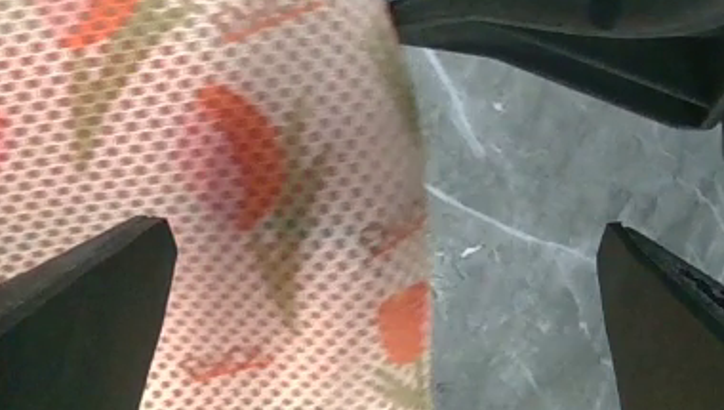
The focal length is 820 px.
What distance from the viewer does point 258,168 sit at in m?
0.172

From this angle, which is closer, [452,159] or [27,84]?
[27,84]

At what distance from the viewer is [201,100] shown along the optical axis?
0.168m

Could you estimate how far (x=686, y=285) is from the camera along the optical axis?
107mm

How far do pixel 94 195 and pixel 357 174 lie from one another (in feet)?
0.180

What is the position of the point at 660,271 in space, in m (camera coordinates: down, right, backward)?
(0.009, 0.042, -0.113)

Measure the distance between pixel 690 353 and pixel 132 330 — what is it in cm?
8.5

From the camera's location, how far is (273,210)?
17.5 centimetres

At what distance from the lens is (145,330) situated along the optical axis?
0.142 metres

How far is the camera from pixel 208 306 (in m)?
0.186

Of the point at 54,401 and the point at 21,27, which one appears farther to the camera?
the point at 21,27

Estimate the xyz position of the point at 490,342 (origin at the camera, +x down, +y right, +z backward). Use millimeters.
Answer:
(44, 42, -267)

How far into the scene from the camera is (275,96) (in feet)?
0.550

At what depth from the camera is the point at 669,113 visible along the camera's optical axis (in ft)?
0.579

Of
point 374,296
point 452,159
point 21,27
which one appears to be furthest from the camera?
point 452,159

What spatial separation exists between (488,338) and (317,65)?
5.21 inches

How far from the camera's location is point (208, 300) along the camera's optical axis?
0.185 meters

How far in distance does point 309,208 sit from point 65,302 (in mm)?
71

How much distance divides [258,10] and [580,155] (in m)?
0.132

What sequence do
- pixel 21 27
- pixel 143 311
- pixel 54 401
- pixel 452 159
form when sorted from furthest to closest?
pixel 452 159 > pixel 21 27 > pixel 143 311 > pixel 54 401

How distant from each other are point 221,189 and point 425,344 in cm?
6.1

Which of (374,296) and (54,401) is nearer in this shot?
(54,401)

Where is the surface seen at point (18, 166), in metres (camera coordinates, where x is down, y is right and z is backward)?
(-0.008, -0.070, -0.173)
